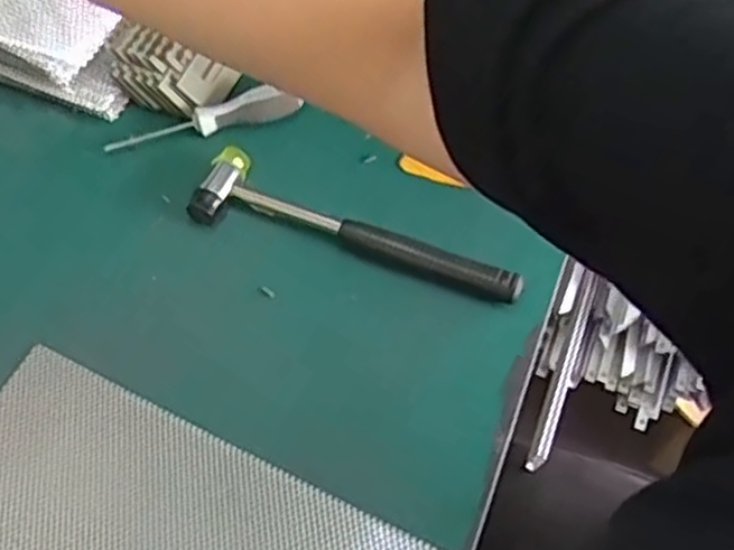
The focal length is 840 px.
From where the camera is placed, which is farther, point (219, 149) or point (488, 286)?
point (219, 149)

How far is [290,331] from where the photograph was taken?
607 millimetres

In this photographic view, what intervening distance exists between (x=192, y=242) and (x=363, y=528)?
23.8 cm

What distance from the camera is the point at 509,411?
0.55 meters

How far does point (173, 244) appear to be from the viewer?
2.012 feet

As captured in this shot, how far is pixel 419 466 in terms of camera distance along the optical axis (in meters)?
0.63

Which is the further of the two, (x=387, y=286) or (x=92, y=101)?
(x=92, y=101)

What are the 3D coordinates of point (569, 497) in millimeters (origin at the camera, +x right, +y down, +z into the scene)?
(164, 180, 697)

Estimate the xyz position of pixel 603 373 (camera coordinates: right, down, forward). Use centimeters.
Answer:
(21.4, 8.9, 77.5)

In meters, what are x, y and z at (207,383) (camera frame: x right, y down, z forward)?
(-0.119, 0.081, 0.629)

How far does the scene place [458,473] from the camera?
631 mm

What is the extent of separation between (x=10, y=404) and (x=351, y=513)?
0.23 m

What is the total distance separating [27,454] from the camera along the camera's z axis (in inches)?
21.03

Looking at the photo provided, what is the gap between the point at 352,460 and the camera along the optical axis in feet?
2.10

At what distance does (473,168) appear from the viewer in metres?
0.32

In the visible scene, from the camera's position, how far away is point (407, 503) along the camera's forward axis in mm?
645

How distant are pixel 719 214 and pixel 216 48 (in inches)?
8.33

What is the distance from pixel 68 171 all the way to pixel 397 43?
40.9 centimetres

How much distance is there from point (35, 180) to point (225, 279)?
6.88 inches

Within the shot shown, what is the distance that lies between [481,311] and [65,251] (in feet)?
1.02
